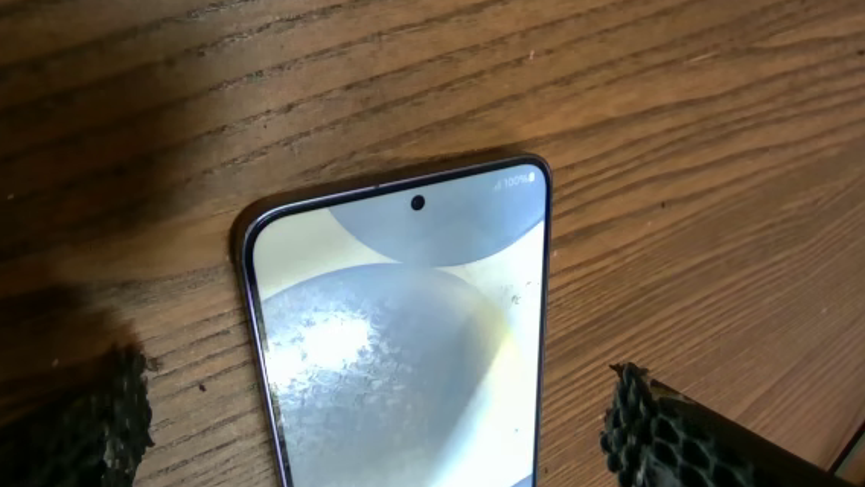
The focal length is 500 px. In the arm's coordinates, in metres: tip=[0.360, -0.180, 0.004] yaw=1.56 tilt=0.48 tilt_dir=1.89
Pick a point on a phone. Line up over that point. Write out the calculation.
Phone: at (395, 270)
Where the gripper would land: (344, 351)
Gap right in the image ≈ 0.012 m
Gap up in the image ≈ 0.017 m
Image right, in the arm's axes = (cos(yaw), sin(yaw)) = (cos(1.56), sin(1.56)) = (0.011, 1.000)
Image up, in the arm's axes = (-sin(yaw), cos(yaw)) = (-1.000, 0.011)
Move = gap right × image right + gap up × image up = 0.012 × (0.011, 1.000) + 0.017 × (-1.000, 0.011) = (-0.017, 0.012) m
Target = tip + move = (0.360, -0.180) + (-0.017, 0.012) = (0.343, -0.168) m
Length of the move = √((-0.017)² + 0.012²) = 0.021 m
Lined up before moving (within 0.02 m)? 0.021 ≥ 0.02, so no
